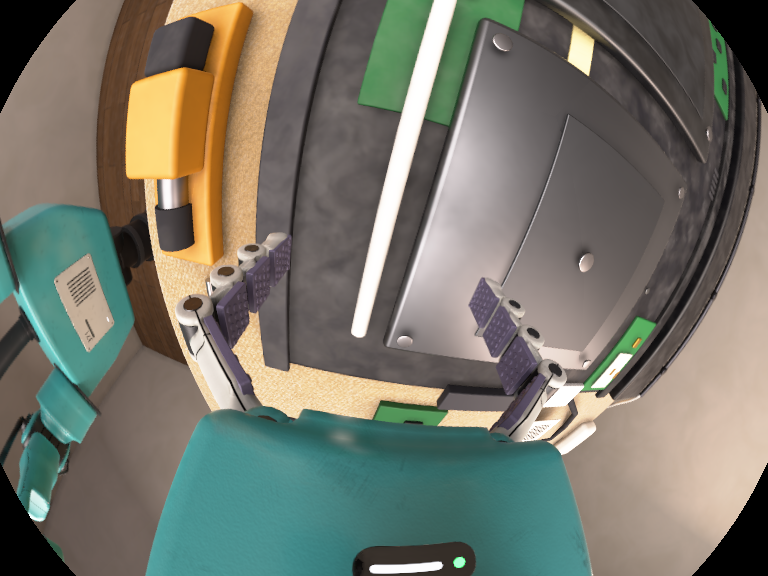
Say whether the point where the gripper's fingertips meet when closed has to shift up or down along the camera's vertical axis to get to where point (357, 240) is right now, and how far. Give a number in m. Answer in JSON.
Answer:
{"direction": "up", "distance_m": 0.038}

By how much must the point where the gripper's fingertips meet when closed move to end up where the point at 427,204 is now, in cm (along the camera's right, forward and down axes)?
(3.7, 6.4, -6.4)

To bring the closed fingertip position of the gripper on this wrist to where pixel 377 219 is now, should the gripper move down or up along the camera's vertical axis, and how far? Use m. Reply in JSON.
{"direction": "up", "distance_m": 0.051}

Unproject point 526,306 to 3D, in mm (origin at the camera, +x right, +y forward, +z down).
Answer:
(162, 257, 21)

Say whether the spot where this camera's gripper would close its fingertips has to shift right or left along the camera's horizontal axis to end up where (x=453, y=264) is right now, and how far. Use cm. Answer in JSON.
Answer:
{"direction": "right", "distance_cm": 6.6}

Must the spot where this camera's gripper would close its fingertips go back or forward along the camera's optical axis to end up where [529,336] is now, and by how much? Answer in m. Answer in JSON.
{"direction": "back", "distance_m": 0.045}

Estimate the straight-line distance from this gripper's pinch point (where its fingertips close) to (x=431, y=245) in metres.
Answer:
0.09

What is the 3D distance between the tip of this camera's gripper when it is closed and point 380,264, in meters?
0.09

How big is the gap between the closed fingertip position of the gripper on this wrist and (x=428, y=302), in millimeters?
124

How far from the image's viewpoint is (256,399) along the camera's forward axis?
6.1cm

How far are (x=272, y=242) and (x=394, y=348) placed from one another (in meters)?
0.21

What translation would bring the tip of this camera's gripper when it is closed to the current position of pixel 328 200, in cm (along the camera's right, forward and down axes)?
(-5.4, 7.8, -7.3)

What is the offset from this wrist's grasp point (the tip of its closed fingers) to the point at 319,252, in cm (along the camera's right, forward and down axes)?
(-6.8, 10.7, -2.7)

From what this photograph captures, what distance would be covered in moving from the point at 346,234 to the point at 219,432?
22.8 centimetres

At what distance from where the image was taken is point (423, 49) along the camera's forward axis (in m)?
0.13

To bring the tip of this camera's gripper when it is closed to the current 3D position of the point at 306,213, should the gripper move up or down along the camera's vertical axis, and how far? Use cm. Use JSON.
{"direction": "up", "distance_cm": 6.3}

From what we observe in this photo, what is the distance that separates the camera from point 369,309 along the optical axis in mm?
273

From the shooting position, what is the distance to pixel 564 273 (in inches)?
9.18

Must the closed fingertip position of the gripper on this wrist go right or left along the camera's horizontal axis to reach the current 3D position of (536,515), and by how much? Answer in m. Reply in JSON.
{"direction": "right", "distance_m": 0.027}

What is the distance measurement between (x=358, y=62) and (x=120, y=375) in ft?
8.76
